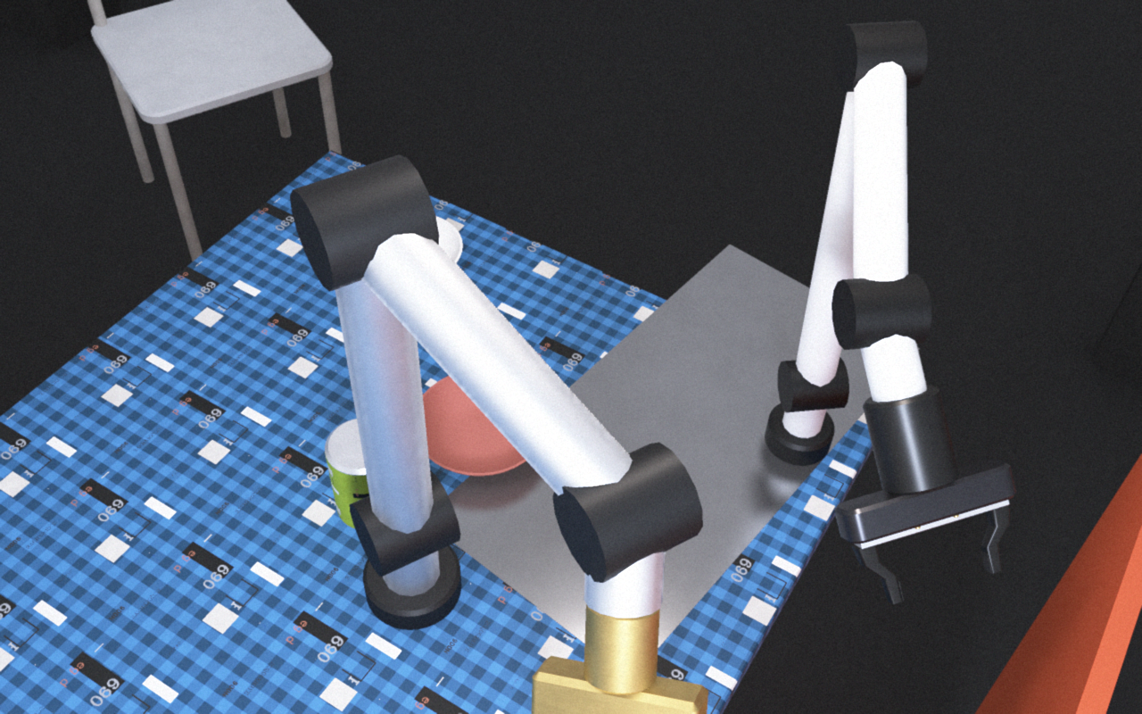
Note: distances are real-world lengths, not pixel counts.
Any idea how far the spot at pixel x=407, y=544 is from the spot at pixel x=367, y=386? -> Approx. 21.9 cm.
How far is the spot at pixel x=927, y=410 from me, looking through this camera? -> Approx. 93.9 cm.
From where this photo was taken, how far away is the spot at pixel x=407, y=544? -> Approx. 109.5 cm.
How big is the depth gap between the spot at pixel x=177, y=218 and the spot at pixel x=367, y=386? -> Approx. 201.5 cm.
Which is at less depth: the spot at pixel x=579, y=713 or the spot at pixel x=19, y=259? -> The spot at pixel x=579, y=713.
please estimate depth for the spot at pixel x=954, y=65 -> Approx. 350.2 cm.
